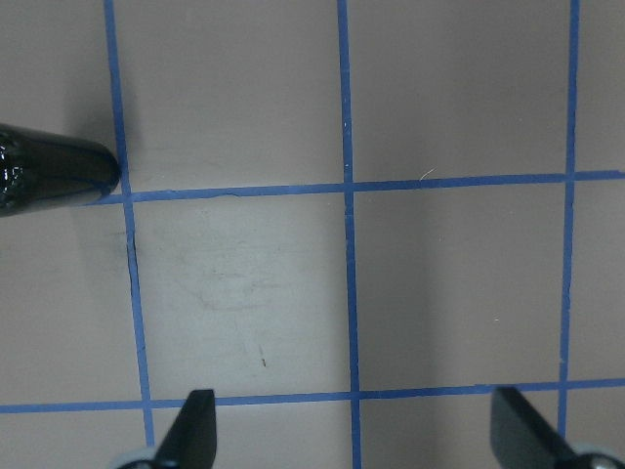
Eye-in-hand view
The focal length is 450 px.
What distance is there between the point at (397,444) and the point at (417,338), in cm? ~13.0 centimetres.
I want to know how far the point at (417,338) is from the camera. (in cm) ~51.2 centimetres.
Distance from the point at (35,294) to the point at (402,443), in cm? ~45.2 centimetres.
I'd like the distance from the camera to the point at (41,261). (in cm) ~49.9 centimetres.
